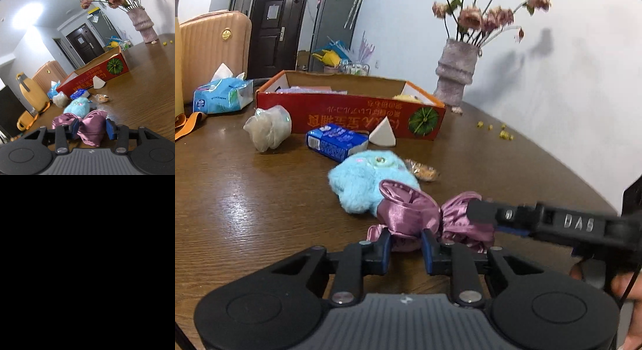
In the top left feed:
(1) distance camera the blue plush at [77, 107]
Give it in inches. Answer in JSON.
Solution: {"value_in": 9.6}
(2) Tell me: the cloth at [91, 125] or the yellow jug at [32, 92], which is nearer the camera? Answer in JSON.
Solution: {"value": "cloth"}
(3) How far is point [126, 28] from where the picture was taken? Give it in inches. Answer in JSON.
Solution: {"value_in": 59.9}
(4) Which is farther from the spot the photo was taken from, point [131, 34] or point [14, 57]? Answer in JSON.
Solution: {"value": "point [14, 57]"}
(5) Estimate how far point [95, 140] lies from the blue plush at [77, 107] in the physical scene. Give it in inches. Answer in JSON.
Solution: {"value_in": 5.0}
